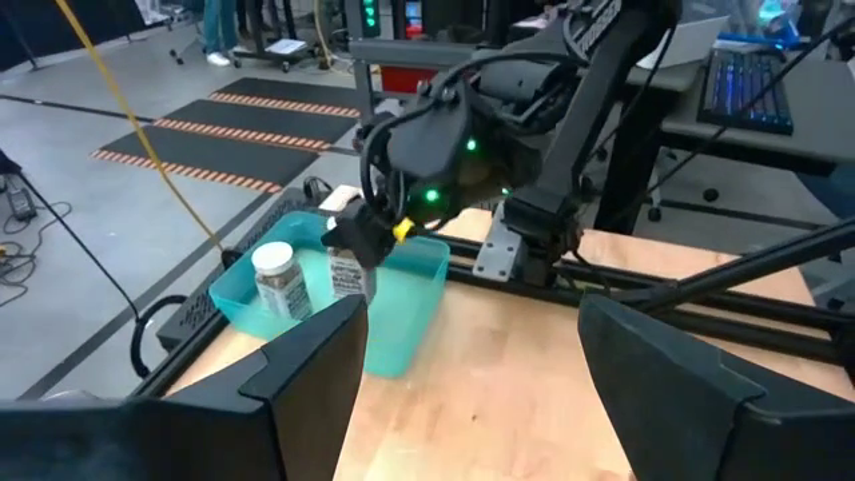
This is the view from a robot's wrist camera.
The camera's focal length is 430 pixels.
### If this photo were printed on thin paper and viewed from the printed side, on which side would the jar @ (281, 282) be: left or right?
left

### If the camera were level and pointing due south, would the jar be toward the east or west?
east

